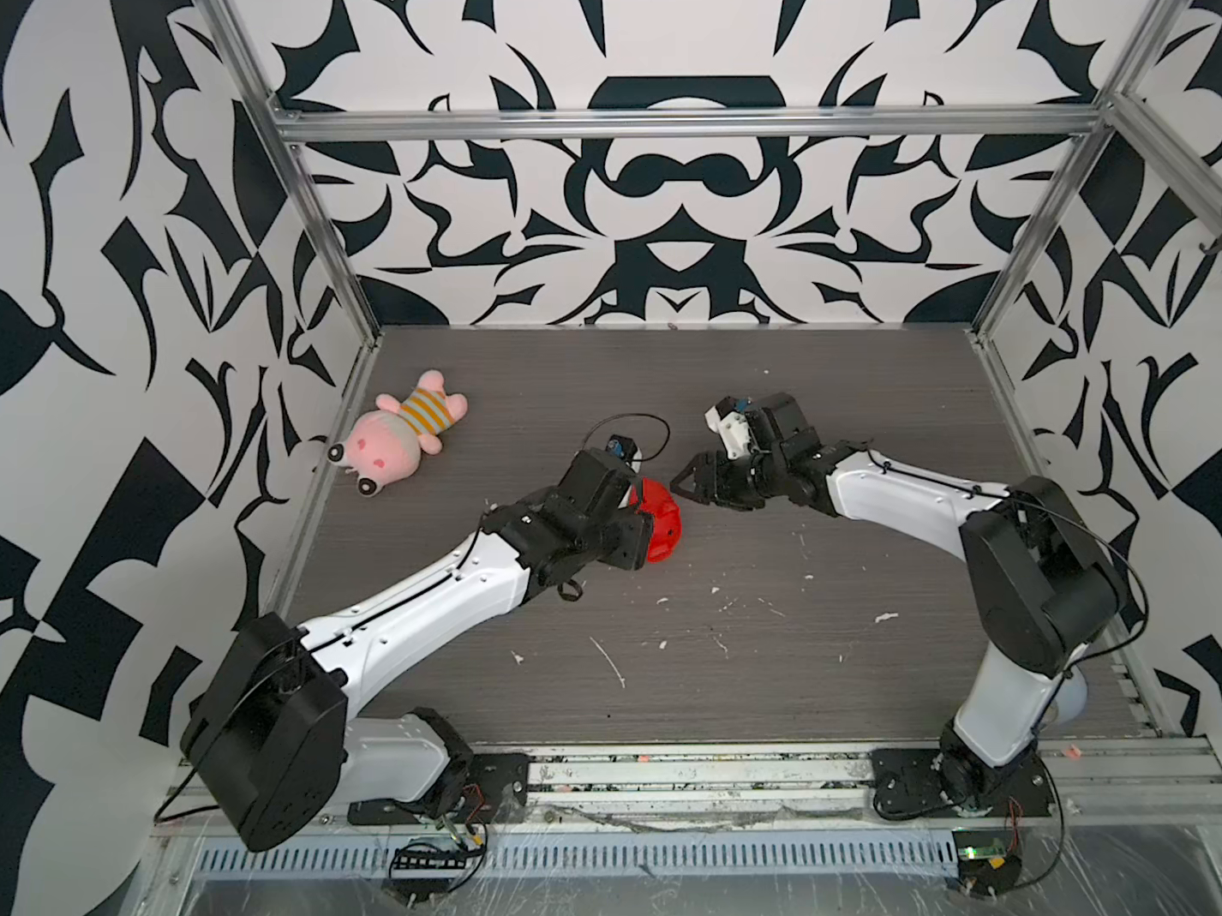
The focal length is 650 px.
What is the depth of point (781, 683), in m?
0.83
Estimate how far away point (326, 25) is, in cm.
85.7
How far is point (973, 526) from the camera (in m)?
0.50
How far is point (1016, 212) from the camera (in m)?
1.08
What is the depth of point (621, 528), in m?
0.74
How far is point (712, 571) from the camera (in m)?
0.92
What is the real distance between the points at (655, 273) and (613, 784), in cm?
79.1
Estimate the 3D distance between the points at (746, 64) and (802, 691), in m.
0.84
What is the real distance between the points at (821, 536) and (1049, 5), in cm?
77.6
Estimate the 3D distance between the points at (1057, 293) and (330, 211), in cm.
120.4
